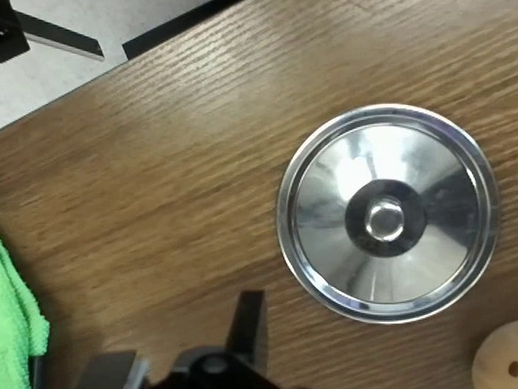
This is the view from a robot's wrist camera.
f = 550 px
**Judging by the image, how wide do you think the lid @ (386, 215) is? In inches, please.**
3.9

